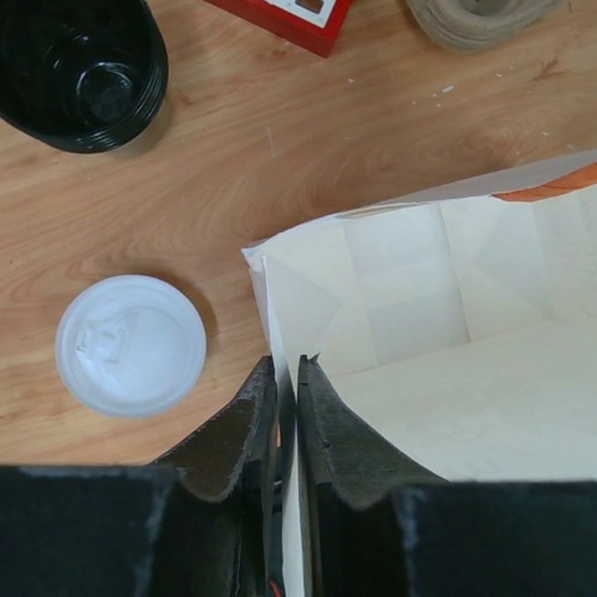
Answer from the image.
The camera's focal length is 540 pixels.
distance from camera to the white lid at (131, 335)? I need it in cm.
35.0 cm
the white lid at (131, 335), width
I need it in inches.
3.6 in
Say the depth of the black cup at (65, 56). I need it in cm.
31.4 cm
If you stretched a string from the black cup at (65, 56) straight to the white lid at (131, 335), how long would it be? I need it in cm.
17.2 cm
